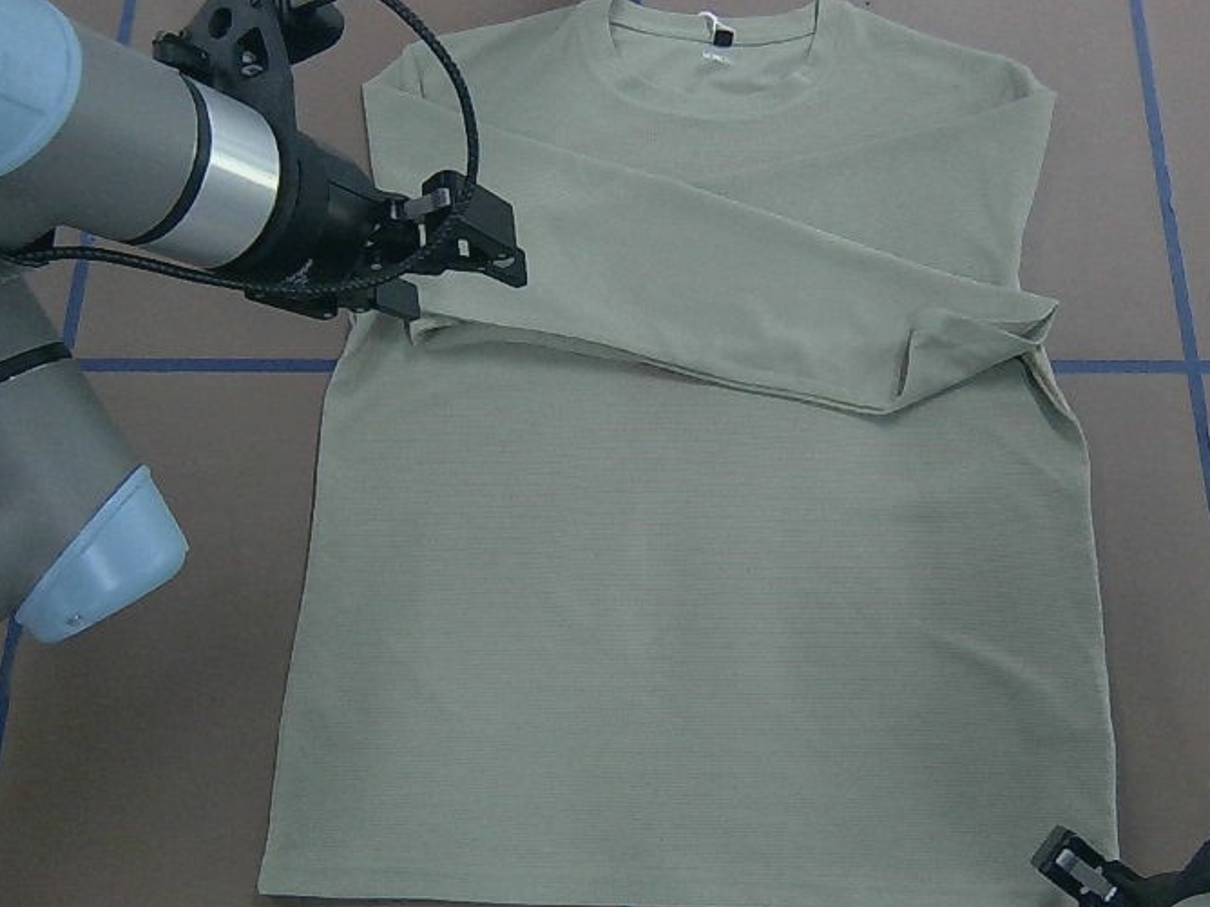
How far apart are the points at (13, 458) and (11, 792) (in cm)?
36.5
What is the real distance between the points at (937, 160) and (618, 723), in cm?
49.2
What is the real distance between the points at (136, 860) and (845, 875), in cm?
43.1
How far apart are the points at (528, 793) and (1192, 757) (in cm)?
41.9
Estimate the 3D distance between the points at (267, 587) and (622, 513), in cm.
24.0
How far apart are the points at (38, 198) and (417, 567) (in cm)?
40.2
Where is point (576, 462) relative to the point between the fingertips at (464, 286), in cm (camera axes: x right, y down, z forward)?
5.4, 9.4, 14.6
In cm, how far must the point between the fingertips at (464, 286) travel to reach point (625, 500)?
20.0
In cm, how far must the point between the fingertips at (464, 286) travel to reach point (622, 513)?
20.3
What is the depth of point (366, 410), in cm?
88.3
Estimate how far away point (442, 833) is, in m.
0.781
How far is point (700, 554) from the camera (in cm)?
84.8
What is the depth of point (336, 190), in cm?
58.0
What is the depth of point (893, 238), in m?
0.932
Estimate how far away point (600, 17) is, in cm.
99.8
